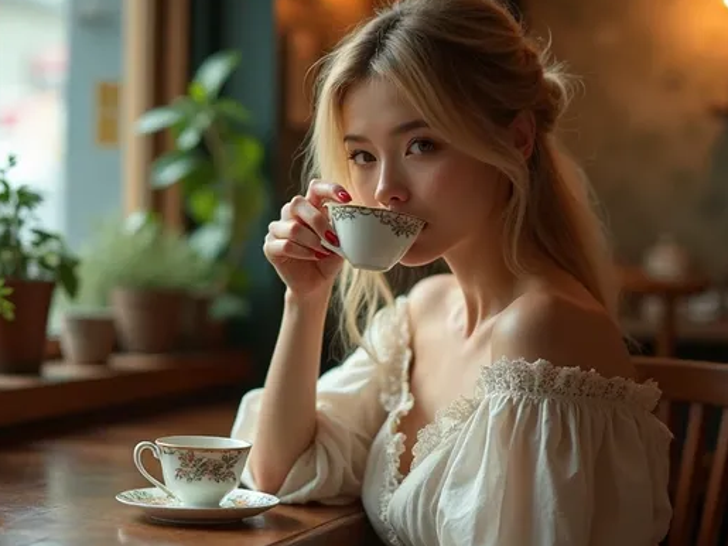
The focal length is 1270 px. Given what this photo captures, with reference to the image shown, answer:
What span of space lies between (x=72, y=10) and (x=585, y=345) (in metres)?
1.78

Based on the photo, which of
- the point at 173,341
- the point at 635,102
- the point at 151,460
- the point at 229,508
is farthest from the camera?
the point at 635,102

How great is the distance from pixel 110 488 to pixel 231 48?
1738 millimetres

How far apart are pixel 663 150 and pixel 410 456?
334 centimetres

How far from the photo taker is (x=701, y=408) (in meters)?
1.85

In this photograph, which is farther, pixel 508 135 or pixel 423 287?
pixel 423 287

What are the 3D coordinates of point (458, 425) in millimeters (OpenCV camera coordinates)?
(120, 192, 1606)

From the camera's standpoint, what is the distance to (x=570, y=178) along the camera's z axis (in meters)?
1.81

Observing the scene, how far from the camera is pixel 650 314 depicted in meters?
4.58

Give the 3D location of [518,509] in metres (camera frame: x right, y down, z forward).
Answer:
(0.18, 0.27, 1.46)

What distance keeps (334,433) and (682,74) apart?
341 centimetres

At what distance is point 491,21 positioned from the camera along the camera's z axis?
1.69m

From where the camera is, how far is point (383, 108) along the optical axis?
1651mm

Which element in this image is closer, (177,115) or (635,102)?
(177,115)

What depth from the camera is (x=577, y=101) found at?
4.91m

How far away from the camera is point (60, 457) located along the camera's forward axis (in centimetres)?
202

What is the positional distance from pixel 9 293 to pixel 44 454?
11.5 inches

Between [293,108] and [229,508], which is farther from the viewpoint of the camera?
[293,108]

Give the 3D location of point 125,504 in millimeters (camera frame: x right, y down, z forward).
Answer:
(-302, 293, 1612)

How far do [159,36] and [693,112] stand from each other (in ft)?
7.78

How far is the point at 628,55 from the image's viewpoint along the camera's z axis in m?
4.90

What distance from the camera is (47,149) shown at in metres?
2.82

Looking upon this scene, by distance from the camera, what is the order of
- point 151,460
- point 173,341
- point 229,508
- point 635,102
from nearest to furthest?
point 229,508 < point 151,460 < point 173,341 < point 635,102
